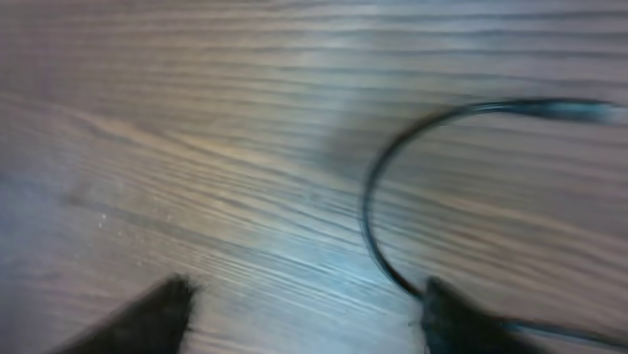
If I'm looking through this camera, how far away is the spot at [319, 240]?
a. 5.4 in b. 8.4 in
b
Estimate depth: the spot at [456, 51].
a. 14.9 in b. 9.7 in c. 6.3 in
c
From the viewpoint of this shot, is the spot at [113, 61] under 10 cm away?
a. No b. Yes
a
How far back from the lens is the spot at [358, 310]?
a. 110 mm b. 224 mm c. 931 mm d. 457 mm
b
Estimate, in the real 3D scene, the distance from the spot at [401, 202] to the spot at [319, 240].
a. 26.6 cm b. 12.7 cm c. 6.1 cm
c
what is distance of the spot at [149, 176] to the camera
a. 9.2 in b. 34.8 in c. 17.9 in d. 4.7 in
a
